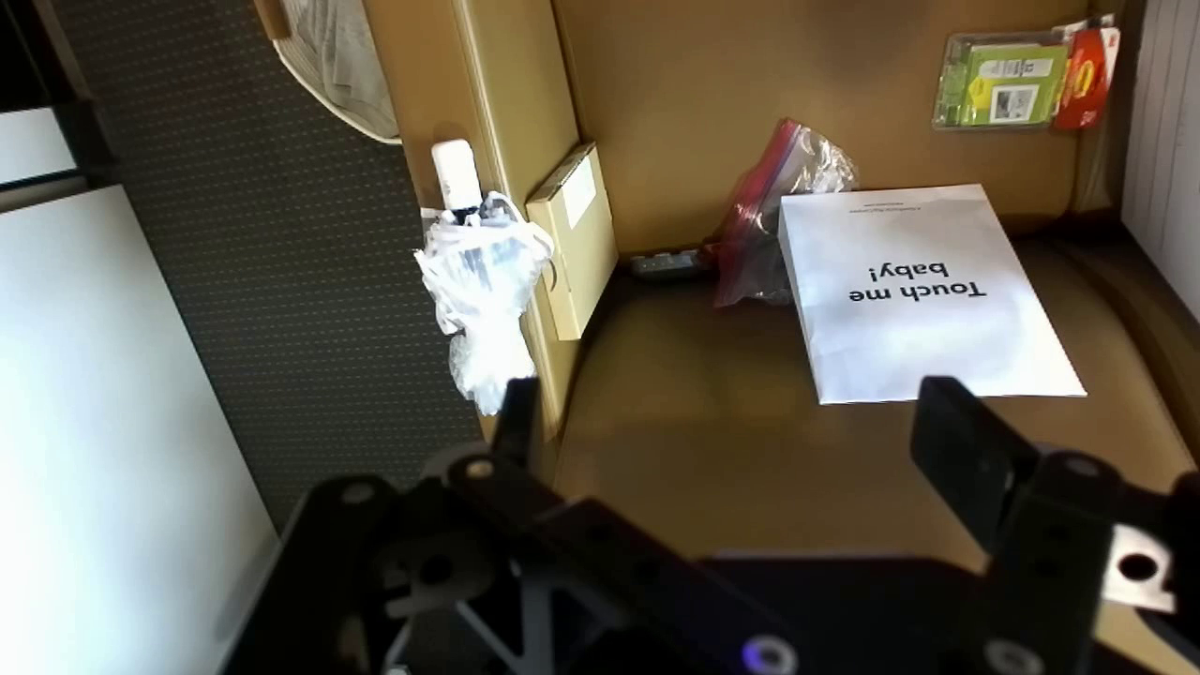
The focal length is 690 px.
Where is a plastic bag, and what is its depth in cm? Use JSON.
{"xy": [806, 165], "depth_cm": 82.0}
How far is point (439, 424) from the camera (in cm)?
177.1
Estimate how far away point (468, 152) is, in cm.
63.9
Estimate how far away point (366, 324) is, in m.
1.698
